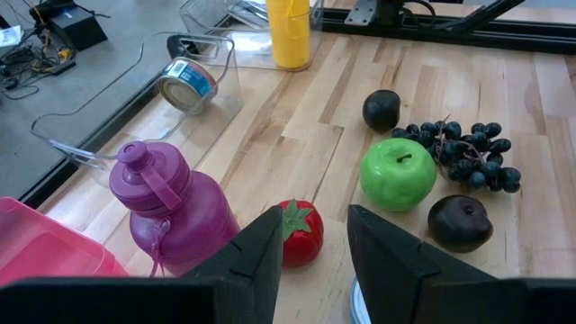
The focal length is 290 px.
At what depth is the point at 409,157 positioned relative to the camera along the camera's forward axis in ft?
0.990

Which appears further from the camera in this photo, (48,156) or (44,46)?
(44,46)

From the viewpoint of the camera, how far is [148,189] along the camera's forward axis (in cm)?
17.2

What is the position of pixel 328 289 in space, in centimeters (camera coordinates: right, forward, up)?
(3.8, 29.5, -12.7)

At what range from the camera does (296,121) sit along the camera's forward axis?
1.511ft

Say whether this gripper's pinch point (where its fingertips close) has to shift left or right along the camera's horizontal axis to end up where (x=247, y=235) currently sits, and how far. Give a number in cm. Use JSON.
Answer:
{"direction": "left", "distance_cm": 2.2}

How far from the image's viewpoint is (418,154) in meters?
0.301

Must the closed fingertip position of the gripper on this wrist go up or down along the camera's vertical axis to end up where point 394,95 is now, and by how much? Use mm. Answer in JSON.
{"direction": "up", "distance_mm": 114}

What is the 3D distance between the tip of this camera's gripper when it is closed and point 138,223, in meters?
0.154

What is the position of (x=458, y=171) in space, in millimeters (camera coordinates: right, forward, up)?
(194, 334, -8)

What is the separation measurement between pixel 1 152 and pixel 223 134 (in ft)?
7.238

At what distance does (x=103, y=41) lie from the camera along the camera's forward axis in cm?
270.5

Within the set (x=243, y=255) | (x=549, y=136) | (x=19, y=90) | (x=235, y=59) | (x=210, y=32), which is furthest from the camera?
(x=19, y=90)

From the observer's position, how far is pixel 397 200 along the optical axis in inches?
11.96

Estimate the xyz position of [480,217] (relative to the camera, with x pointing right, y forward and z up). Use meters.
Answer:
(0.181, 0.276, -0.050)

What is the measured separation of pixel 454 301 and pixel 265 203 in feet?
1.066

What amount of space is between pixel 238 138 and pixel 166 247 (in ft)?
0.892

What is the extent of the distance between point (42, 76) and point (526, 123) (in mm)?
3195

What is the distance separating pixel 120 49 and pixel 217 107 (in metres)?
2.671

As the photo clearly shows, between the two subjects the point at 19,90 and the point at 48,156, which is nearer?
the point at 48,156

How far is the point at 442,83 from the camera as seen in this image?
48.4cm

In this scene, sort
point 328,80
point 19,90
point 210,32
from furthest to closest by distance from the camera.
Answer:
point 19,90, point 210,32, point 328,80

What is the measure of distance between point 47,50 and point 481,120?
11.498 feet

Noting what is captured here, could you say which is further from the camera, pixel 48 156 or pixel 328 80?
pixel 48 156

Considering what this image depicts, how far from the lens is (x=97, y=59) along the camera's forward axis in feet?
8.196

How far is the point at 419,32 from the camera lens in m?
0.563

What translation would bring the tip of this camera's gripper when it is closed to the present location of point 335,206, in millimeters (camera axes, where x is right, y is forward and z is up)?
(44, 246, -32)
